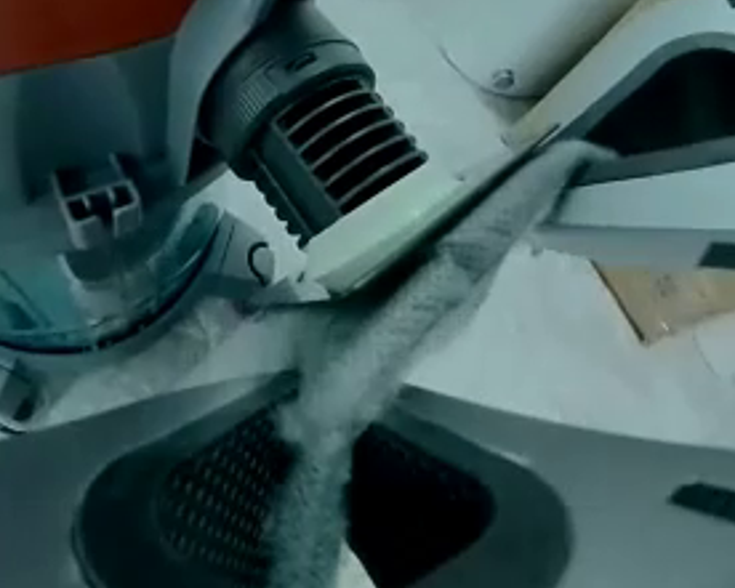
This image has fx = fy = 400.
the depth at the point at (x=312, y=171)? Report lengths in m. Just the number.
0.105

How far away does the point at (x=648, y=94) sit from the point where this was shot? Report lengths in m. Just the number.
0.104

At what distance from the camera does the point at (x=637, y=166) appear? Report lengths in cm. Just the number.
9.8

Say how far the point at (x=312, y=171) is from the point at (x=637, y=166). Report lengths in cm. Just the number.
9.0

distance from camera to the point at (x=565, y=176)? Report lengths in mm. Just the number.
109

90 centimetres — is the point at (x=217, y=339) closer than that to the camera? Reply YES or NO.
YES.

